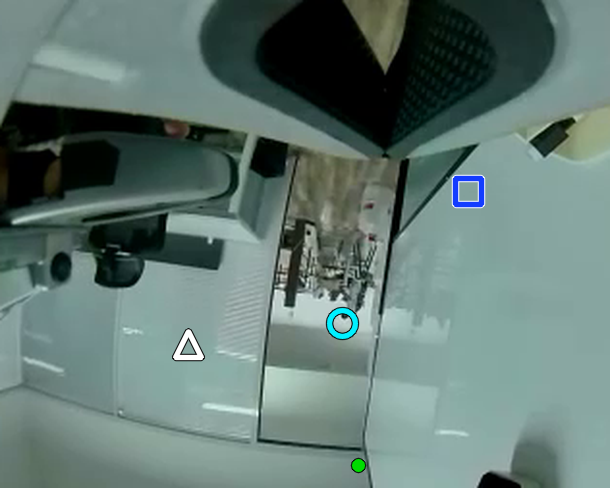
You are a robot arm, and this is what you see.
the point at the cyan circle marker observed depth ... 2.75 meters.
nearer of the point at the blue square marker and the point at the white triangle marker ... The point at the blue square marker.
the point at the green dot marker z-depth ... 2.00 meters.
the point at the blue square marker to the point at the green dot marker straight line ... 2.52 meters.
